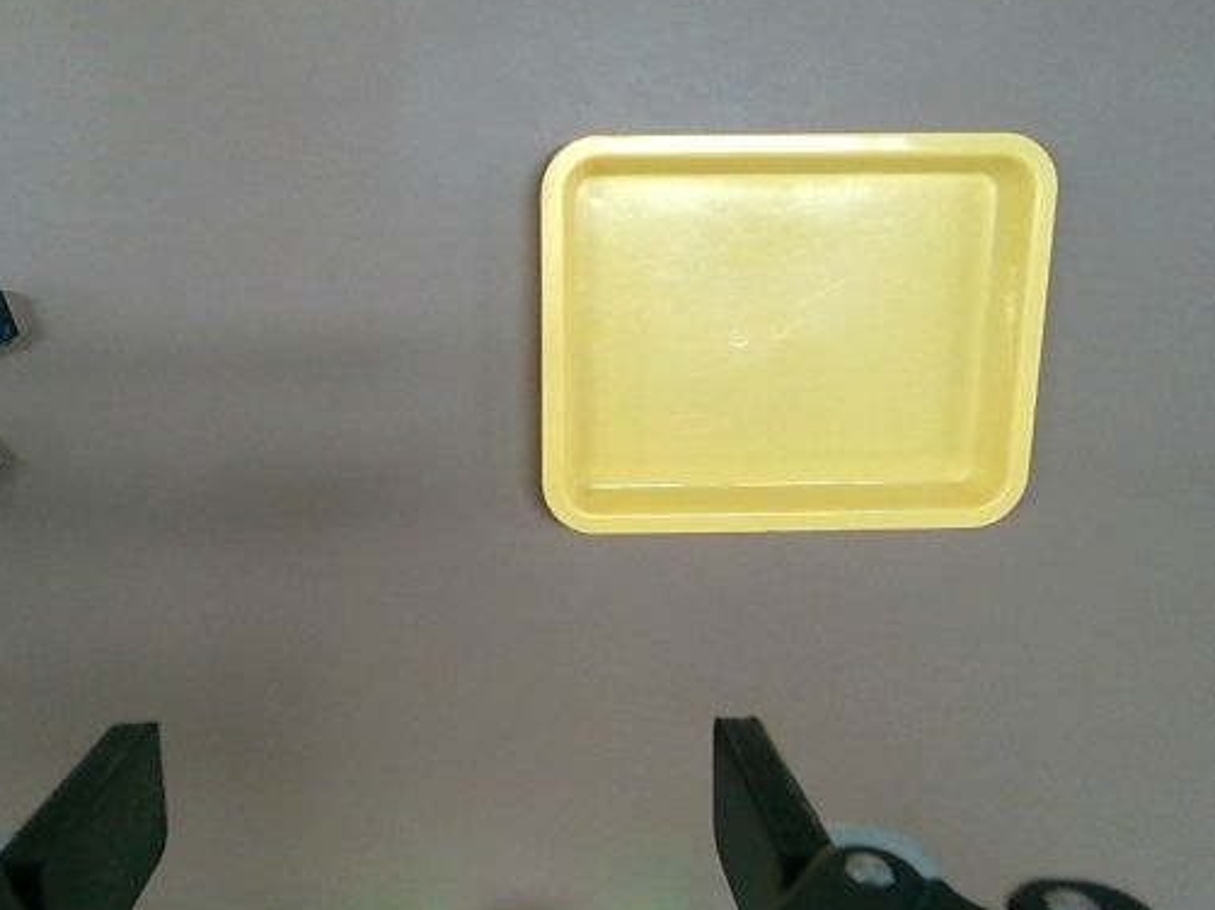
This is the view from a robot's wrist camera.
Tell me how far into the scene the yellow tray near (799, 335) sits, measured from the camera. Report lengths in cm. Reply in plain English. The yellow tray near (799, 335) appears at a camera distance of 64.6 cm.
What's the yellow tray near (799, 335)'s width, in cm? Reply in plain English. The estimated width of the yellow tray near (799, 335) is 33.7 cm.
